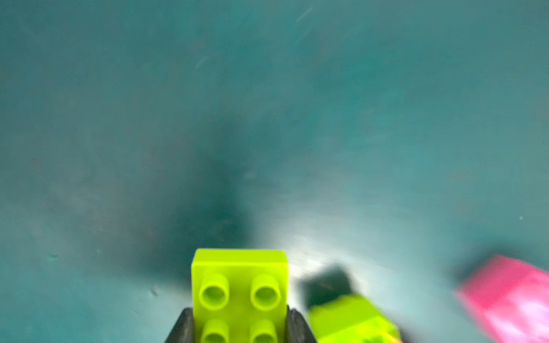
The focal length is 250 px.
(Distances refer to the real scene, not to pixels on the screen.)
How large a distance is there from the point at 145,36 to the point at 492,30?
0.535 ft

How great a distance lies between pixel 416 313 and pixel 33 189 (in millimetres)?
204

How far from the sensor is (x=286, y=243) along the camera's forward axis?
0.128 metres

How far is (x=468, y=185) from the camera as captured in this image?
0.145 meters

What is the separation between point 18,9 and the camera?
0.094m

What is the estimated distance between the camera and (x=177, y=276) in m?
0.117

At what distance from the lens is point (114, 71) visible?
0.341 ft

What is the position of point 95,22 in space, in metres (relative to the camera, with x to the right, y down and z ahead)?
(-0.076, -0.059, 0.101)

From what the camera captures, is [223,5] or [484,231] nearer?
[223,5]

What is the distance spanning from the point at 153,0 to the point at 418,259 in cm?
17.5

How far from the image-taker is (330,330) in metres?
0.115

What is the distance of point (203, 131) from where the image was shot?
0.374ft

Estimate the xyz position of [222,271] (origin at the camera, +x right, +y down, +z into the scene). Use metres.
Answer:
(-0.017, 0.030, 0.079)

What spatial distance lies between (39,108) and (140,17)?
5.8cm

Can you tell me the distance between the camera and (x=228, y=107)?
0.379ft

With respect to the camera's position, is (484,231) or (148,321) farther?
(484,231)

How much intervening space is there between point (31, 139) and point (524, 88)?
237 millimetres

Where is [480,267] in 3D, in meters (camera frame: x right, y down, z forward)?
(0.112, 0.050, 0.152)

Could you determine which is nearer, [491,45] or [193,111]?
[193,111]

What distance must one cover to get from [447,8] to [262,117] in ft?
0.326

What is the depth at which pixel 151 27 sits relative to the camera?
106 mm
